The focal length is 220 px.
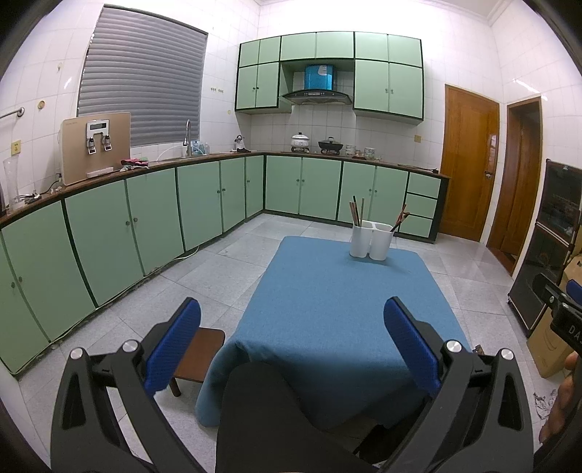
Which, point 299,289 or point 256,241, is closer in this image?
point 299,289

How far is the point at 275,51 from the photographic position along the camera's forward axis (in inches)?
82.01

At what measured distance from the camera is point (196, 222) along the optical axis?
5.691 ft

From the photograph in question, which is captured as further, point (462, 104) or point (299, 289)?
point (462, 104)

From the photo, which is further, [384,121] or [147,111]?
[384,121]

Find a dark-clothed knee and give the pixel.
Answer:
[262, 408]

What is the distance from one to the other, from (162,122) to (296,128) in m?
1.81

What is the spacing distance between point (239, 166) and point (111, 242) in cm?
147.4

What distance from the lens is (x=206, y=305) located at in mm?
1236

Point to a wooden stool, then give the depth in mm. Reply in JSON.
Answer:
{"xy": [199, 358], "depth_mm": 649}

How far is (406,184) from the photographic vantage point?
211.9 cm

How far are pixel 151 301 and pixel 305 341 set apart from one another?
1189 millimetres

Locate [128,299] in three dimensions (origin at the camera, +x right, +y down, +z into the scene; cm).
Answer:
(-108.5, 39.9, 114.2)

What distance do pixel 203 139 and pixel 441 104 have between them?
2994 mm

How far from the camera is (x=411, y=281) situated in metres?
0.67

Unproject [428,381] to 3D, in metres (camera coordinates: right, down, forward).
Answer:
(0.055, 0.058, 0.064)

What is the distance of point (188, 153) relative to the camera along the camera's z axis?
6.422 feet

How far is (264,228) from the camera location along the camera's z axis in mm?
2393

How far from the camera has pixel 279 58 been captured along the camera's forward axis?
211.4 cm
